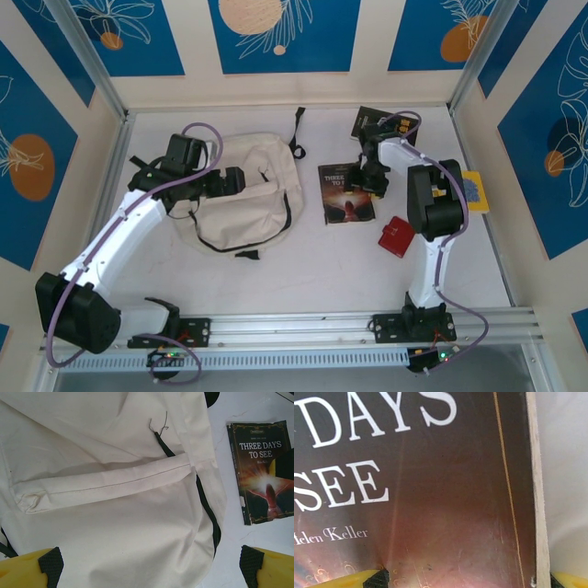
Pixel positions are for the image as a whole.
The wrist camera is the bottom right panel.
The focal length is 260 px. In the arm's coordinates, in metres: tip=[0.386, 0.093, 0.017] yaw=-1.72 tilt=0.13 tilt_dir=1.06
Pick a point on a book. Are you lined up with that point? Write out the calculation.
Book: pixel (423, 478)
Where the gripper would land: (464, 582)
Error right in the image ≈ -0.011 m
Error up in the image ≈ 0.043 m
Image right, in the arm's axes = (cos(yaw), sin(yaw)) = (cos(-1.72), sin(-1.72)) = (-0.149, -0.989)
Image up, in the arm's axes = (-sin(yaw), cos(yaw)) = (0.989, -0.149)
Move = error right × image right + error up × image up = -0.011 × (-0.149, -0.989) + 0.043 × (0.989, -0.149) = (0.044, 0.004) m
New position = tip + move = (0.386, 0.093) + (0.044, 0.004) = (0.430, 0.097) m
Length of the move = √(0.044² + 0.004²) = 0.044 m
Lined up (within 0.02 m)? 0.044 ≥ 0.02, so no
